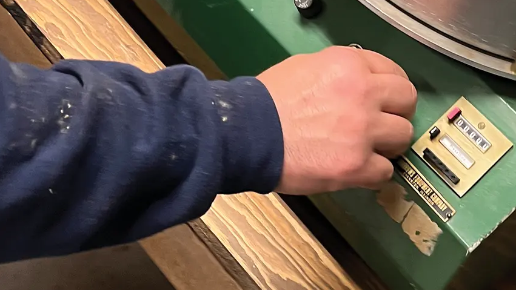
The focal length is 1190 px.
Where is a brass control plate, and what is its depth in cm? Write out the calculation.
Position in the image: (461, 146)
Edges: (428, 166), (494, 126)
Span in the image = sqrt((494 - 428)^2 + (166 - 126)^2) = 77 px
Actual span ≈ 5.4 cm
Depth = focal length * actual span / span in the image = 1190 * 5.4 / 77 = 83.5 cm
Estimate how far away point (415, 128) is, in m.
0.851
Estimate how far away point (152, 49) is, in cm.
106.3
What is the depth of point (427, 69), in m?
0.863
